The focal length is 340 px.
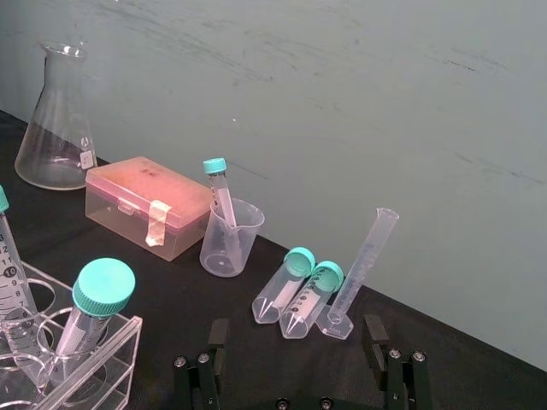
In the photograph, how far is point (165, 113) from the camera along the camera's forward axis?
2.489 feet

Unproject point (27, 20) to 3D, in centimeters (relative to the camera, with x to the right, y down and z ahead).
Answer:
(-60.0, -45.8, 80.6)

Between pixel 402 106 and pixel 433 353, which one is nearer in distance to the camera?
pixel 433 353

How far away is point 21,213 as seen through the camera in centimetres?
34.1

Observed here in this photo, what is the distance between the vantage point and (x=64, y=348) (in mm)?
164

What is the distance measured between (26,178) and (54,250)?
129 millimetres

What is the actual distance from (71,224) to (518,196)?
0.672 meters

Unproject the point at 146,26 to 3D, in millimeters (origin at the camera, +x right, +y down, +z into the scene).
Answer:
(-275, -390, 704)

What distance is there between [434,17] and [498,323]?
57.4cm

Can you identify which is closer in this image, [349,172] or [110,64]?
[349,172]

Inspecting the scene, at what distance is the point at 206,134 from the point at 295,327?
21.27 inches

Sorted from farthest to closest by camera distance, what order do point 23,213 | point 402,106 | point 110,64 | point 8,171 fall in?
1. point 110,64
2. point 402,106
3. point 8,171
4. point 23,213

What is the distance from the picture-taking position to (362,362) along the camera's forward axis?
1.027 ft

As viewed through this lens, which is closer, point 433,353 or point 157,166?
point 433,353

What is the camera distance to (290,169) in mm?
699

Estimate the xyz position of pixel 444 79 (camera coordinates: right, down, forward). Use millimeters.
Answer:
(278, -218, 555)

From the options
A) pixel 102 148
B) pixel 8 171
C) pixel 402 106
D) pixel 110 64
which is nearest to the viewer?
pixel 8 171

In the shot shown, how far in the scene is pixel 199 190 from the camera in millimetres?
394

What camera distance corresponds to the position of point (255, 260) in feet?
1.311

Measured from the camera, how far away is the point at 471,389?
0.328 m

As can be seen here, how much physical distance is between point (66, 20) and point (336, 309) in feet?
2.886

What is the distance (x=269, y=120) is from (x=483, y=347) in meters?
0.518

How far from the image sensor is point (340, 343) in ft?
1.067
